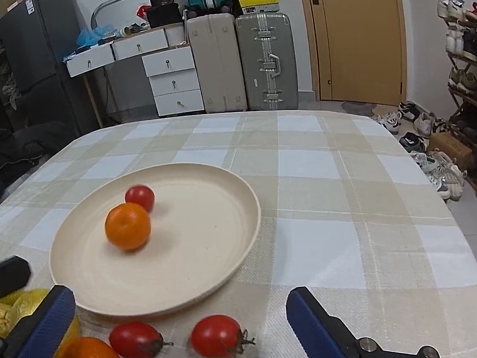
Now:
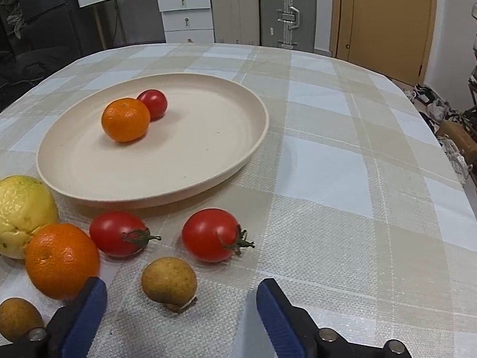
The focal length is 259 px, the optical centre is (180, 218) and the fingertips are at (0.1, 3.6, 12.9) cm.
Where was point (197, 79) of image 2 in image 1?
[191, 170]
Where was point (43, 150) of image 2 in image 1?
[54, 257]
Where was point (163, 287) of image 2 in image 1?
out of view
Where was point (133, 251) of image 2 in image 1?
[150, 356]
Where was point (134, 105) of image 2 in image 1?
[134, 213]
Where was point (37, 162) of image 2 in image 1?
[49, 266]
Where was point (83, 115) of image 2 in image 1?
[87, 215]
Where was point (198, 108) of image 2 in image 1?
[195, 201]
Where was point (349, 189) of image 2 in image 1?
[342, 263]
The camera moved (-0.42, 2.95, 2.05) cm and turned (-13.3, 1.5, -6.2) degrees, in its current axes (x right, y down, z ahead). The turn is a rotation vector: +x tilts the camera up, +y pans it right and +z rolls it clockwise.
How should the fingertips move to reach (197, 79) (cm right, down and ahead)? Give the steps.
Match in image 1: (191, 170)
Lens distortion: too large to triangulate
Estimated depth: about 25.5 cm
Right of the camera: about 1.9 cm
Down from the camera: about -15.2 cm
Offset = (right, down, depth) - fingertips = (1.9, -15.2, 25.5) - (0.1, 3.6, 12.9) = (1.8, -18.8, 12.6) cm
If I closed now, would that point be between the fingertips? no
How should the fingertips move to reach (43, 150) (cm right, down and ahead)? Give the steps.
Match in image 1: (54, 257)
Lens distortion: too large to triangulate
Estimated depth: about 19.6 cm
Right of the camera: about -11.9 cm
Down from the camera: about -5.9 cm
Offset = (right, down, depth) - fingertips = (-11.9, -5.9, 19.6) - (0.1, 3.6, 12.9) = (-12.0, -9.5, 6.7) cm
If I closed now, would that point be between the fingertips? no
